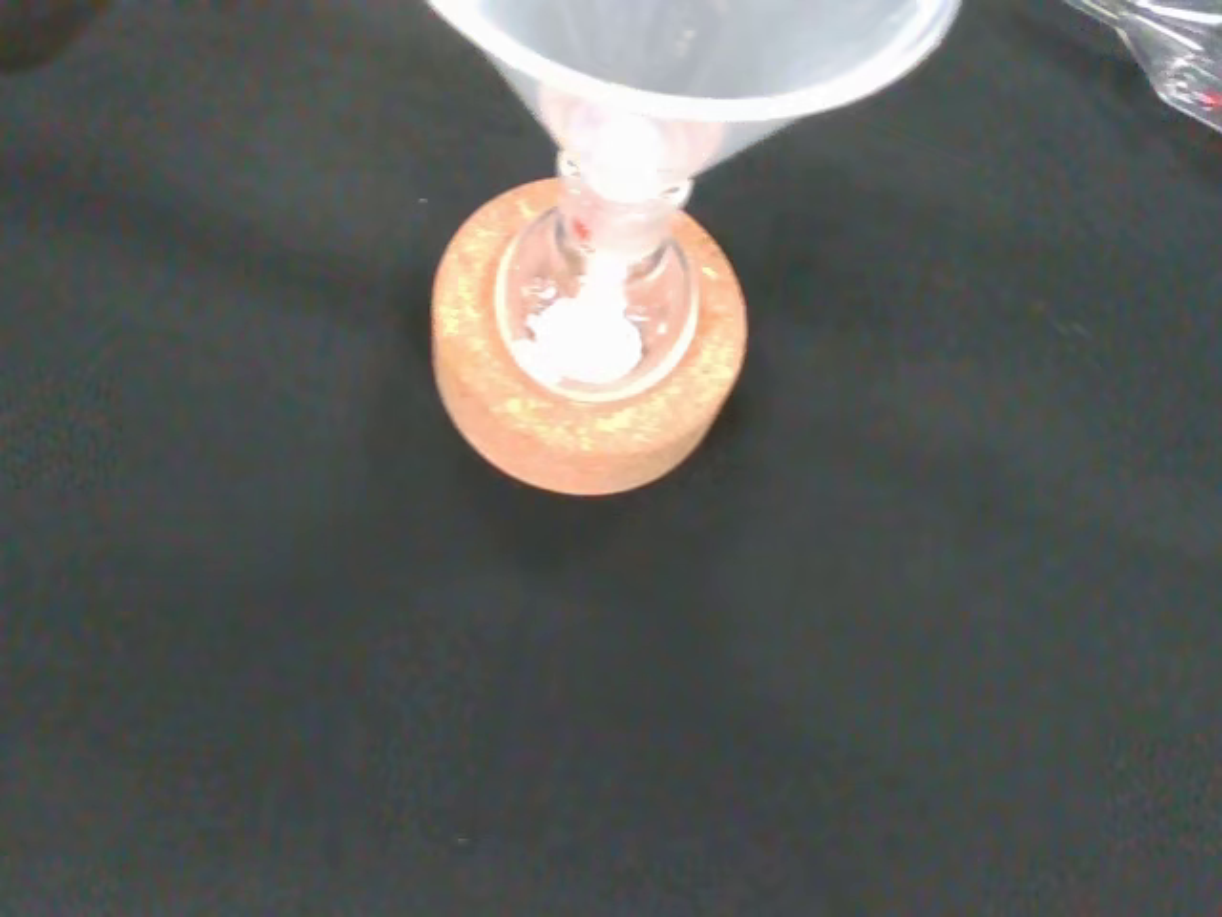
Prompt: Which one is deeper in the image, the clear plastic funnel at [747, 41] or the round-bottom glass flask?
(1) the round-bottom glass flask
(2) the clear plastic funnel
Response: (1)

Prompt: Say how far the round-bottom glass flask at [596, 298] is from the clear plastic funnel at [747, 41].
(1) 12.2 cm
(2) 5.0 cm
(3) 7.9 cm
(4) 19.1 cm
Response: (3)

